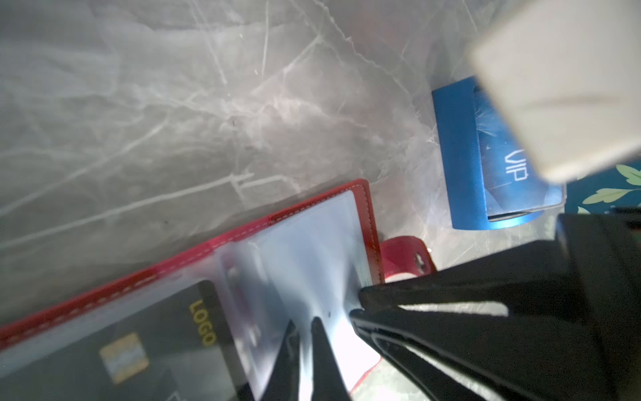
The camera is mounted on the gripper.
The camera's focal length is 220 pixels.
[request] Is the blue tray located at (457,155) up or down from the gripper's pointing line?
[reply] up
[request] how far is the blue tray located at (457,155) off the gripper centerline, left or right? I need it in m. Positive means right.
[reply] 0.106
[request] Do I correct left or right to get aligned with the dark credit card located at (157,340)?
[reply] left
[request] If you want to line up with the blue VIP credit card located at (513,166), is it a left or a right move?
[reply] right
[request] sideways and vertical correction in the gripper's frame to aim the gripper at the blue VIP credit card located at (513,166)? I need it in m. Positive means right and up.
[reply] [0.140, 0.037]
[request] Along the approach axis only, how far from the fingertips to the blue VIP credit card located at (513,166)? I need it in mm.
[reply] 86
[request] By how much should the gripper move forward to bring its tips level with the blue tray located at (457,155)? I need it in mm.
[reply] 97
